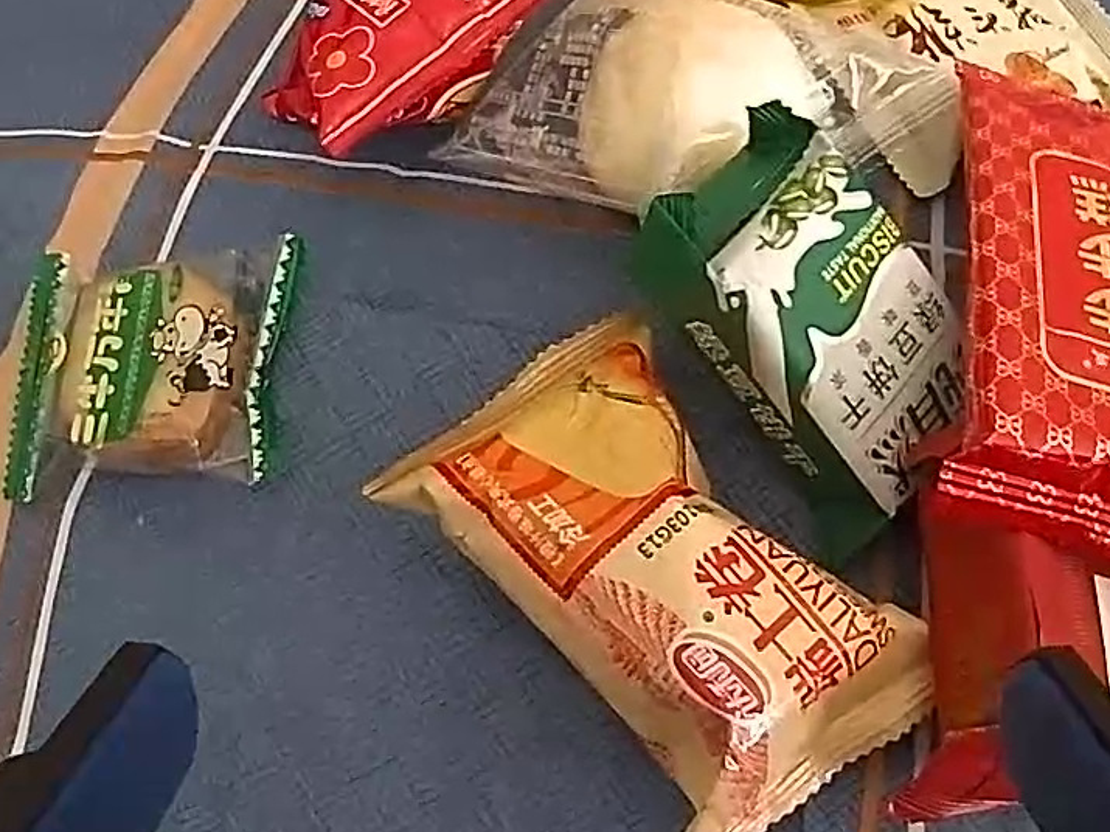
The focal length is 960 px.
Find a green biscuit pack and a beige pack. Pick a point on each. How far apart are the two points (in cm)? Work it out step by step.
Green biscuit pack: pixel (792, 325), depth: about 13.9 cm
Beige pack: pixel (691, 604), depth: about 12.1 cm
Difference across the image: about 4.1 cm
Depth difference = 13.9 - 12.1 = 1.8 cm
Distance = sqrt(difference across the image^2 + depth difference^2) = sqrt(4.1^2 + 1.8^2) = 4.5 cm
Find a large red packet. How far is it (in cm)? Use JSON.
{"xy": [1079, 340], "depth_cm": 13.4}
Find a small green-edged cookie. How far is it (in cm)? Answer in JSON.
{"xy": [156, 364], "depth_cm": 18.2}
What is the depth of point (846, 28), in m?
0.20
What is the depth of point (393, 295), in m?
0.21
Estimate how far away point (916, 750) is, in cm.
15.2
